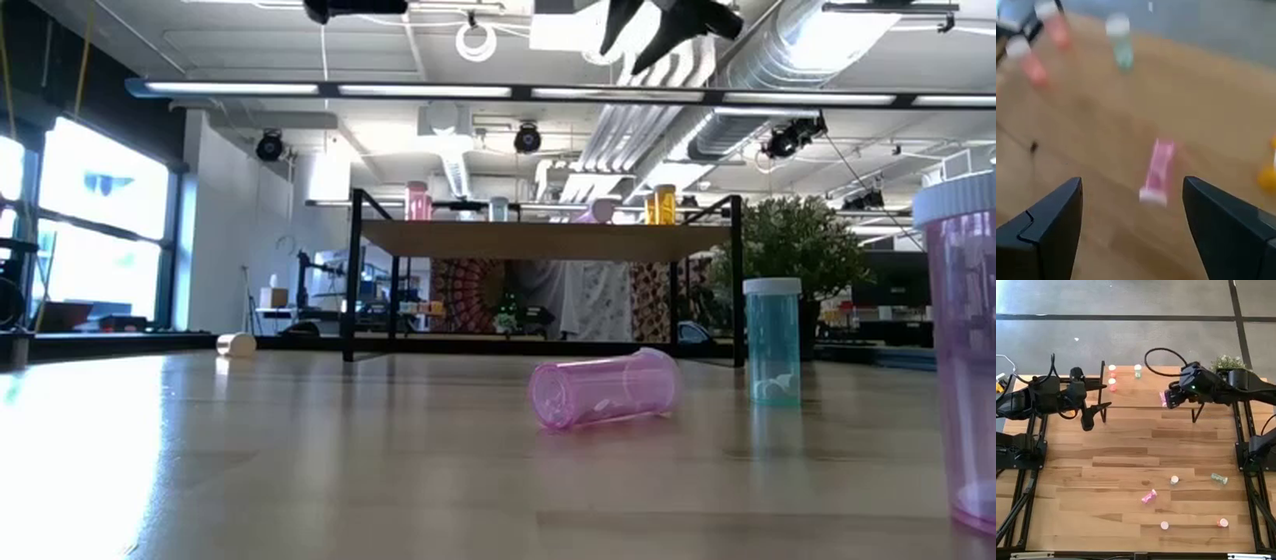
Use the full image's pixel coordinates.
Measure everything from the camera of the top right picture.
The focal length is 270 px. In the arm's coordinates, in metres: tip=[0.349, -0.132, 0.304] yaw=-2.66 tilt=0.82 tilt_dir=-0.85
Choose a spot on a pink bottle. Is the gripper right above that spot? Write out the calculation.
Pink bottle: at (1155, 169)
Spot straight below the gripper: (1171, 241)
Gap right in the picture ≈ -0.004 m
Gap up in the picture ≈ 0.059 m
Picture right, in the arm's axes = (cos(yaw), sin(yaw)) = (cos(-2.66), sin(-2.66)) = (-0.886, -0.463)
Picture up, in the arm's axes = (-sin(yaw), cos(yaw)) = (0.463, -0.886)
Move = gap right × picture right + gap up × picture up = -0.004 × (-0.886, -0.463) + 0.059 × (0.463, -0.886) = (0.031, -0.050) m
New position = tip + move = (0.349, -0.132) + (0.031, -0.050) = (0.380, -0.182) m
Distance to move = √(0.031² + (-0.050)²) = 0.059 m
Lined up (within 0.02 m)? 0.059 ≥ 0.02, so no
